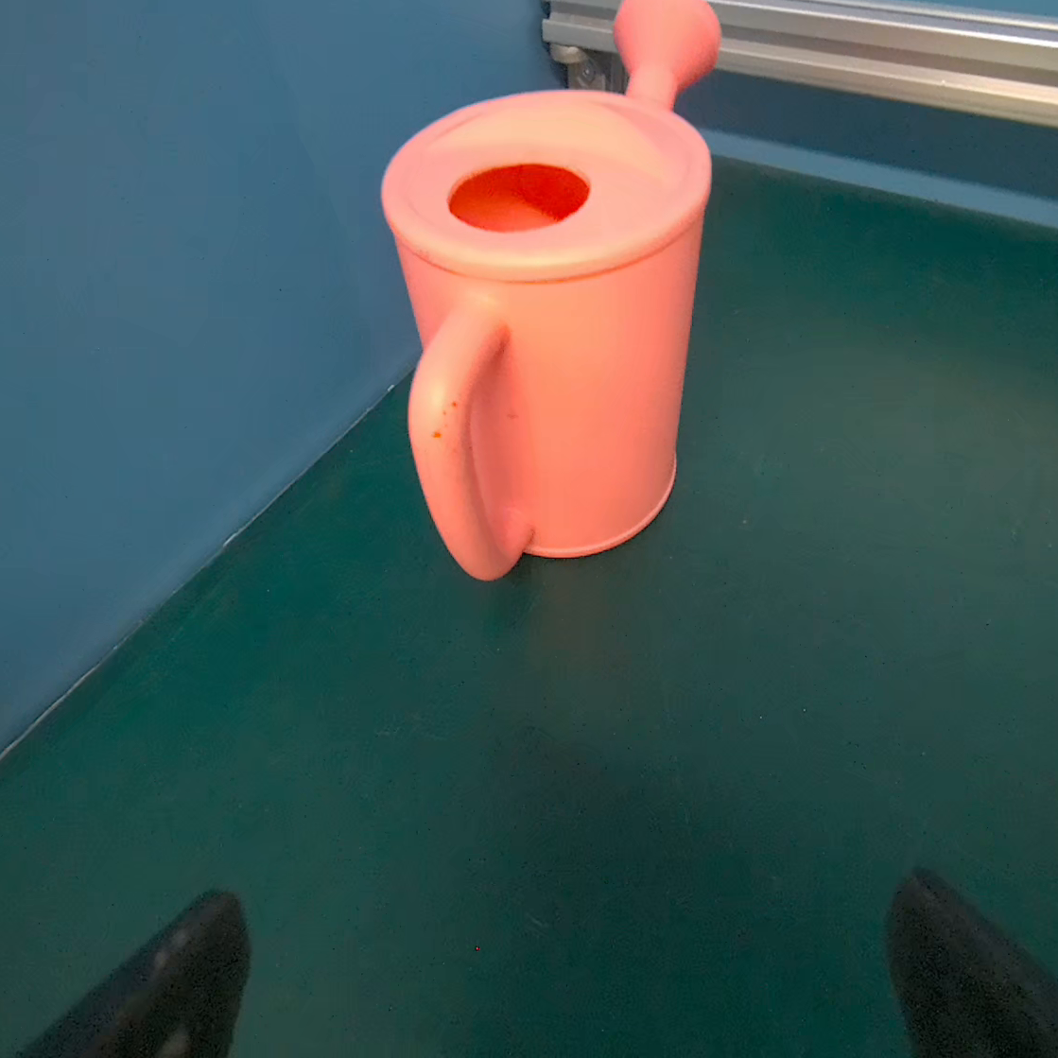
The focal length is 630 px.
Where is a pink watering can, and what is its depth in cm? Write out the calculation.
Position in the image: (543, 197)
Edge pixels: (403, 269), (693, 289)
Size in pixels = sqrt((693 - 403)**2 + (289 - 269)**2) = 291 px
Real size ~ 8.2 cm
Distance = focal length * real size / size in pixels = 630 * 8.2 / 291 = 17.8 cm
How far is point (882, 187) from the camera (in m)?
0.384
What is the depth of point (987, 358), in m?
0.299
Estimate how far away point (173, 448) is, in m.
0.256
